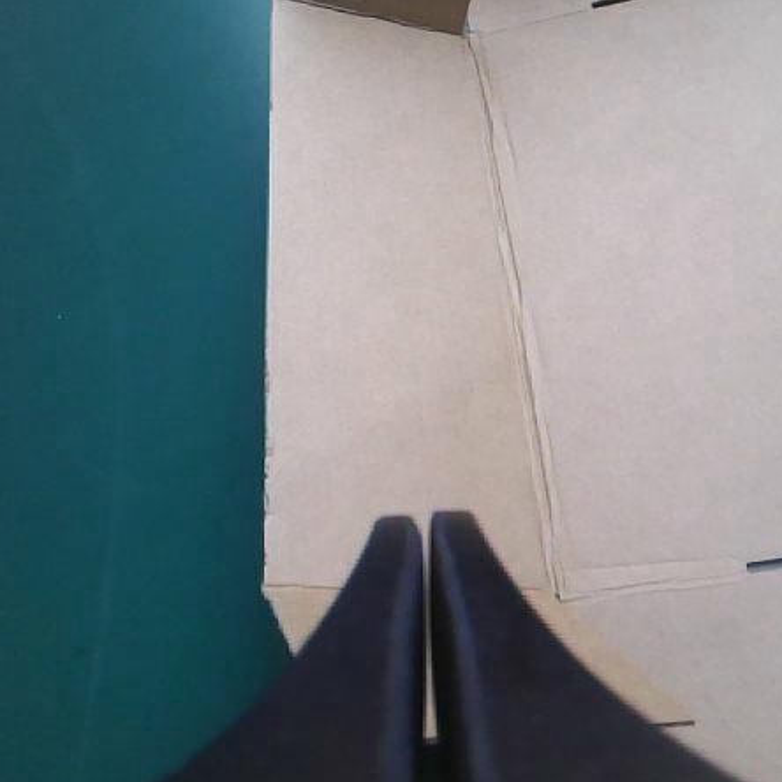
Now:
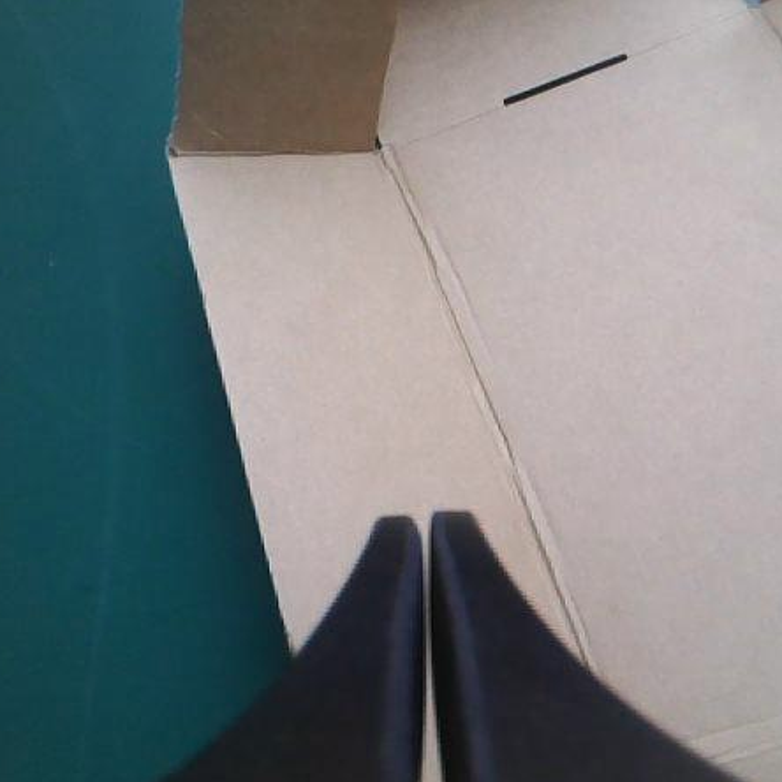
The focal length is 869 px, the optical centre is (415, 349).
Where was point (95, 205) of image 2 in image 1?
[106, 255]
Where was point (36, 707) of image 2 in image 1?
[27, 773]
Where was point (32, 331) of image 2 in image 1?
[39, 381]
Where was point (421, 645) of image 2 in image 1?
on the gripper
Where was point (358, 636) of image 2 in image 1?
on the gripper
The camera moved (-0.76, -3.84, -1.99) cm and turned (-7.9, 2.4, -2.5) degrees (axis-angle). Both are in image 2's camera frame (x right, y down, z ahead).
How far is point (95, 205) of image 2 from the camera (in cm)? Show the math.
Same point in image 1: (106, 255)
Lens distortion: small
Corrected for the turn = (106, 255) rotated by (7.9, -2.4, 2.5) degrees = (63, 114)
Parallax in y = 114 - 205 = -91 px
Pixels from centre = 114 - 349 = -235 px
Depth = (focal length × move down - pixels from centre × move ahead) / parallax = (869 × (-3.84) - (-235) × (-1.99)) / (-91) = (-3336.96 - 467.65) / (-91) = -3804.61 / (-91) = 41.8 cm
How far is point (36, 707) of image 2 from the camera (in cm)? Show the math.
Same point in image 1: (27, 773)
Lens distortion: small
Corrected for the turn = (27, 773) rotated by (7.9, -2.4, 2.5) degrees = (-10, 623)
Parallax in y = 623 - 707 = -84 px
Pixels from centre = 623 - 349 = 274 px
Depth = (focal length × move down - pixels from centre × move ahead) / parallax = (869 × (-3.84) - 274 × (-1.99)) / (-84) = (-3336.96 - (-545.26)) / (-84) = -2791.7 / (-84) = 33.2 cm
